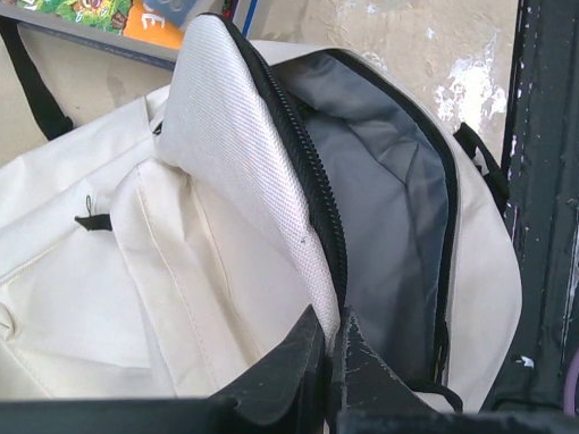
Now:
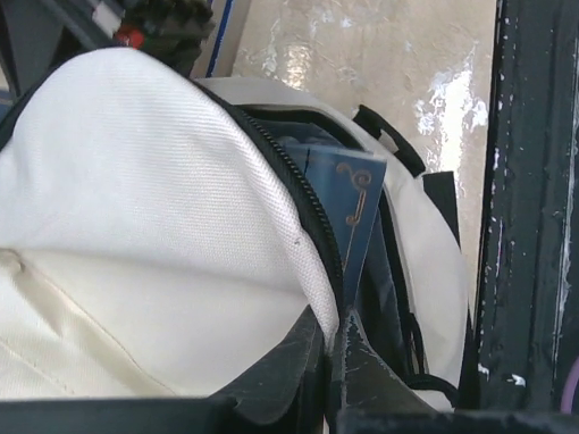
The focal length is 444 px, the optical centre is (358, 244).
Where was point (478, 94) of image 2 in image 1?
[498, 82]
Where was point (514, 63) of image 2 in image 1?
[535, 51]
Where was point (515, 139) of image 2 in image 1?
[533, 126]
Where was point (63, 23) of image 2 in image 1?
moved
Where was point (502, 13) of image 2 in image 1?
[524, 1]
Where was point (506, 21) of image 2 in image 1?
[529, 9]
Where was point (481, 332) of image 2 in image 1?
hidden
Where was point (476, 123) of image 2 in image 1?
[494, 110]
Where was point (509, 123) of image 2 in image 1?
[527, 111]
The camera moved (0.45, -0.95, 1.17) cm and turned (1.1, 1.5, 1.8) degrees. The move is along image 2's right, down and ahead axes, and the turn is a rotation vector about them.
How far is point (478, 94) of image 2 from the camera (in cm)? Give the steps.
In image 1: (498, 82)
Lens distortion: small
Without the rotation = (498, 82) rotated by (-1.1, -1.5, -1.8) degrees = (479, 89)
Disparity in y = 89 - 94 = -5 px, too small to triangulate
Estimated depth ≈ 36.0 cm
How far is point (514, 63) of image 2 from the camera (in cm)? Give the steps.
In image 1: (535, 51)
Lens distortion: small
Without the rotation = (535, 51) rotated by (-1.1, -1.5, -1.8) degrees = (514, 58)
Disparity in y = 58 - 63 = -5 px, too small to triangulate
Estimated depth ≈ 35.9 cm
